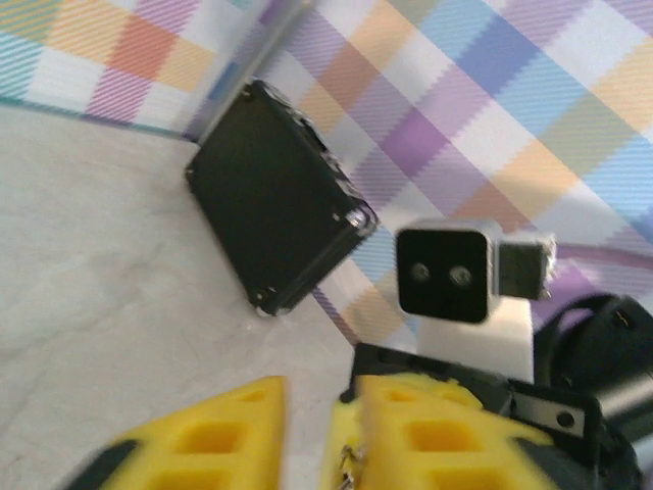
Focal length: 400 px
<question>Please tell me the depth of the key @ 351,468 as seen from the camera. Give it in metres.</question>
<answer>0.106m</answer>
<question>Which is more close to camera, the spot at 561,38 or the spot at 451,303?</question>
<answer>The spot at 451,303</answer>
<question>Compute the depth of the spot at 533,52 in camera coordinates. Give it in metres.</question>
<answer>0.584m</answer>
